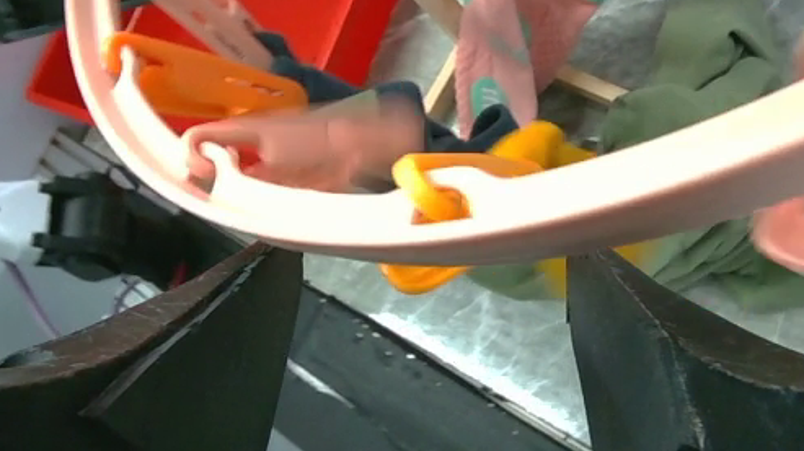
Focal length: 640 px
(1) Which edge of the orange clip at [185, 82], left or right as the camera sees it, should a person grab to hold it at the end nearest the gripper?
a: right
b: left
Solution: a
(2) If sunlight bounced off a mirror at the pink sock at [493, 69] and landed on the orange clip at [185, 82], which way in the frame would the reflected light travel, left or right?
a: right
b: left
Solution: b
